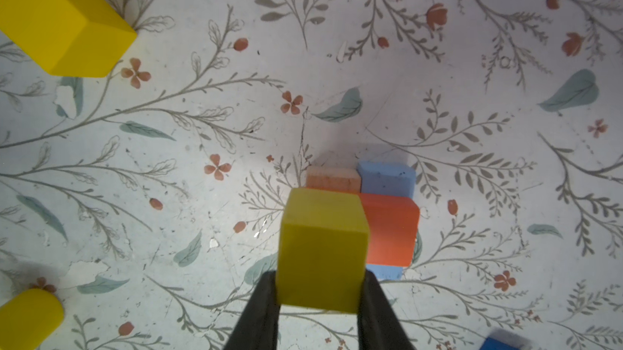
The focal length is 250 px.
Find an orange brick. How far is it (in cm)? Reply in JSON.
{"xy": [334, 179], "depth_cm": 13.1}
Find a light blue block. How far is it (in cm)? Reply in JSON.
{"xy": [389, 179], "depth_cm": 13.1}
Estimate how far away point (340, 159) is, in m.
0.145
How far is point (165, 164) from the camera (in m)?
0.142
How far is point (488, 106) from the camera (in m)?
0.142
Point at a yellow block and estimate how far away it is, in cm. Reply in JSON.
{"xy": [50, 12], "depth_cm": 10.0}
